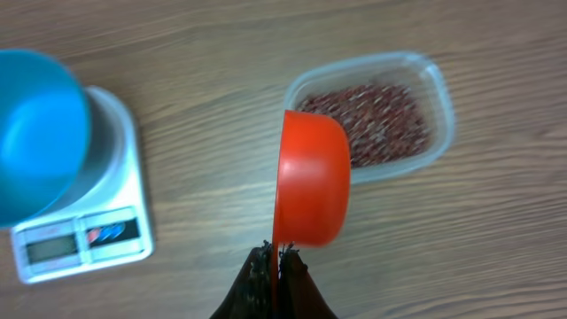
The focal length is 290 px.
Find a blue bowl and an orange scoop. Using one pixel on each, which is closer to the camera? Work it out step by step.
Blue bowl: at (44, 103), depth ~ 32.4 cm
Orange scoop: at (317, 229), depth ~ 10.5 cm
Depths: 10.5 < 32.4
Answer: orange scoop
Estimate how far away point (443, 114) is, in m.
0.276
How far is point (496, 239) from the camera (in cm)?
32.2
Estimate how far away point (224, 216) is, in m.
0.343
